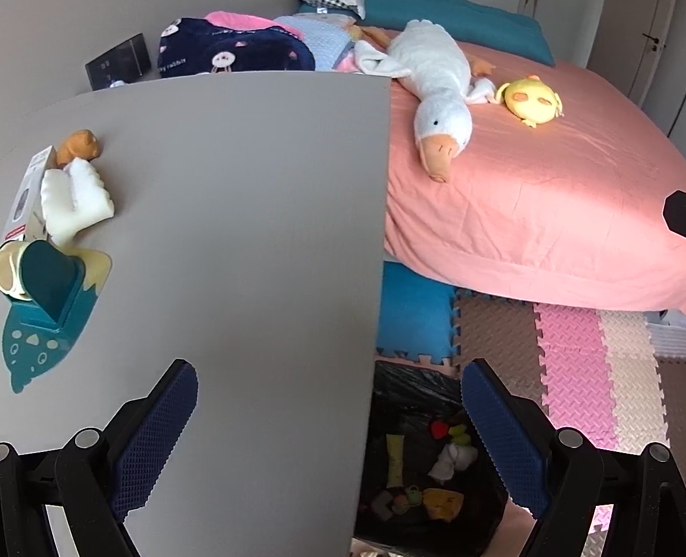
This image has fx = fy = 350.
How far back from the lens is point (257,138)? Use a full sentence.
Along the camera's viewing axis, point (257,138) is 26.7 cm out.
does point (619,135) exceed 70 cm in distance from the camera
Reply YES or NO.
YES
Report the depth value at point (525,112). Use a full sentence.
Looking through the camera, point (525,112) is about 90.2 cm away.
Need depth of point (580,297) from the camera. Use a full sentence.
The distance from the camera to point (580,297) is 97.0 cm.
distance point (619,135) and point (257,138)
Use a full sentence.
A string stretched from point (619,135) to point (257,138) would measure 141.9 cm.
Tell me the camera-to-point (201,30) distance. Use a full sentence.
From where the picture was taken, point (201,30) is about 50.3 cm away.
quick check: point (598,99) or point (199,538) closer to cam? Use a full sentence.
Of point (598,99) and point (199,538), the one in front from the camera's view is point (199,538).
